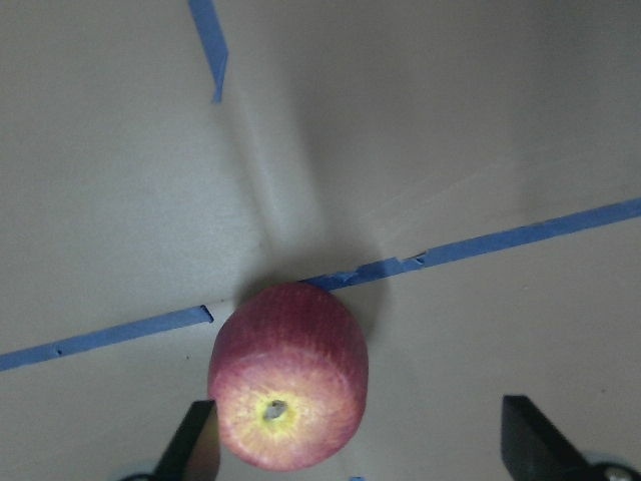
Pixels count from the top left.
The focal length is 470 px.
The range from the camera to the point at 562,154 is 0.21 m.
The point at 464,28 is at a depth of 0.19 m.
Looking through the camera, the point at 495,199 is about 0.22 m away.
